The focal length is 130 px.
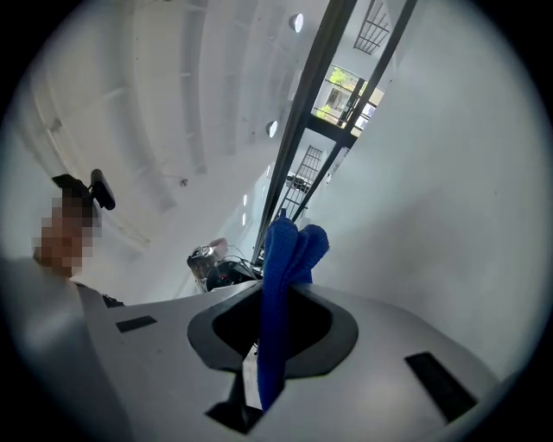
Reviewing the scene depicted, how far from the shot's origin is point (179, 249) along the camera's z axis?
2.773 m

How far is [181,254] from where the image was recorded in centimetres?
279.8

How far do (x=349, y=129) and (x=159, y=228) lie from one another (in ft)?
12.495

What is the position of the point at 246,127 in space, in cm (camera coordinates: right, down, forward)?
(-107.0, -328.0, 398.6)

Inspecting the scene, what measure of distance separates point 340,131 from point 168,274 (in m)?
3.870

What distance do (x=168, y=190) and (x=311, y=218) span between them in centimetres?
349.1

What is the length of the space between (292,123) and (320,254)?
1.867 ft

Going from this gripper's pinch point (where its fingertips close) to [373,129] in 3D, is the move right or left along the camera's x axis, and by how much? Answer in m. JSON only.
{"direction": "right", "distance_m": 0.260}

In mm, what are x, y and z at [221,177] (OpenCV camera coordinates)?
(-1744, -1344, 3825)

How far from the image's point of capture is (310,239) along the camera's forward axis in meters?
0.104

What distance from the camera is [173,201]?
277.3cm

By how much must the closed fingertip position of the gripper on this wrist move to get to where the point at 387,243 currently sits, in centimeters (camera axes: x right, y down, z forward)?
(13.5, -2.5, 1.7)

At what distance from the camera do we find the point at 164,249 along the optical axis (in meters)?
2.484

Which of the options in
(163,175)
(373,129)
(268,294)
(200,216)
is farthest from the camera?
(200,216)

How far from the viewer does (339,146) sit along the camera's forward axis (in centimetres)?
48.3

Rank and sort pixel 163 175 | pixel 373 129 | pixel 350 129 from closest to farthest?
pixel 373 129 → pixel 350 129 → pixel 163 175

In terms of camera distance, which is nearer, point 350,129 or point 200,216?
point 350,129

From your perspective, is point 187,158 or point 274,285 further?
point 187,158

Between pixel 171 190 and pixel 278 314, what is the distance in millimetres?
3725

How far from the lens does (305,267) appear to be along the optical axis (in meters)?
0.100

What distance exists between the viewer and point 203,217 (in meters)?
3.369

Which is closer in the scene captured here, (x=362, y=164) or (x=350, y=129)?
(x=362, y=164)

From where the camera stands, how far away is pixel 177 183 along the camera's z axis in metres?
2.743

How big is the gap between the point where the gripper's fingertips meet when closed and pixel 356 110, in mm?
613

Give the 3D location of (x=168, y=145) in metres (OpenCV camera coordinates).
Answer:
(-2.344, -1.621, 2.118)

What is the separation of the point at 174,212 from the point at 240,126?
3392 mm
